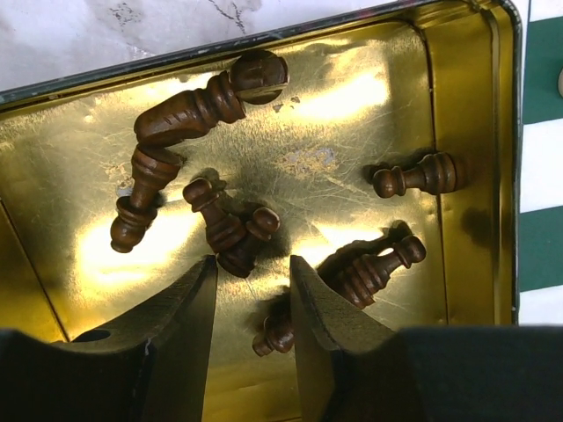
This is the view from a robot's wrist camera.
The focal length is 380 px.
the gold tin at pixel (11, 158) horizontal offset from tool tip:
90mm to the left.
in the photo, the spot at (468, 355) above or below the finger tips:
Below.
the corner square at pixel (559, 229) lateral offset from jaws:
132mm to the right.
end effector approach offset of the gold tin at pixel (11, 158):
27mm.
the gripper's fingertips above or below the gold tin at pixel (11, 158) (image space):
Below.
